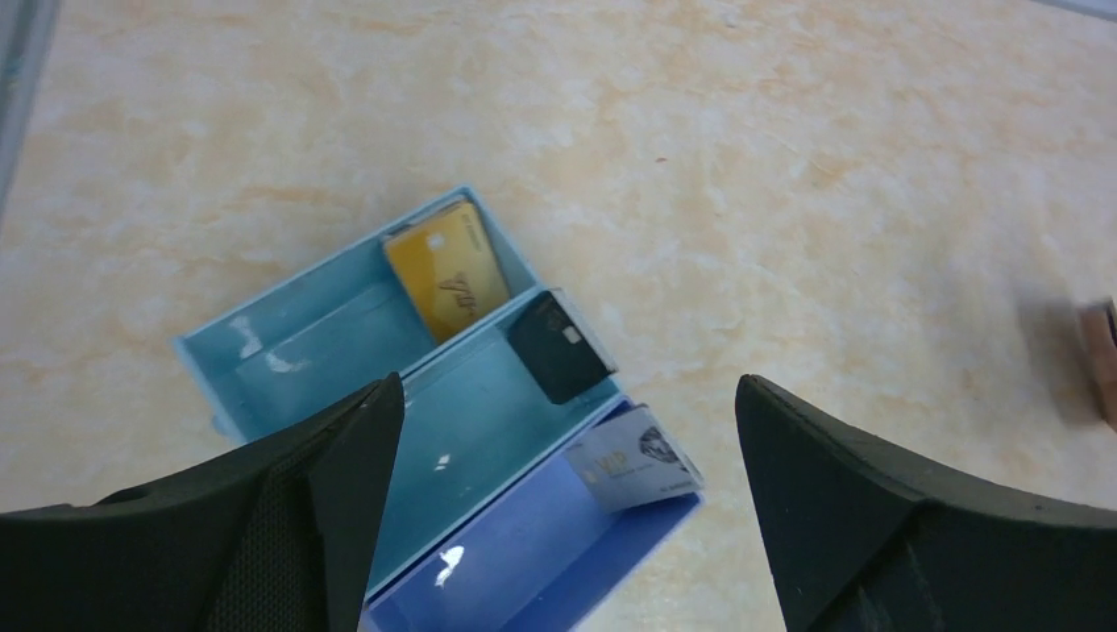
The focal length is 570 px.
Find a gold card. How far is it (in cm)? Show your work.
Location: (440, 253)
Opposite edges: (408, 293), (491, 250)
Apparent span = sqrt((491 - 408)^2 + (293 - 250)^2) = 93 px
Physical span: about 5.4 cm
Depth = focal length * physical span / apparent span = 570 * 5.4 / 93 = 33.1 cm
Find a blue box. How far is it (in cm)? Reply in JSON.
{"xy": [327, 332], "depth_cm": 34.7}
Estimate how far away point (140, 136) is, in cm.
35.1
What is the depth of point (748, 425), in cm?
13.7
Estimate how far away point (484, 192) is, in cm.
40.0
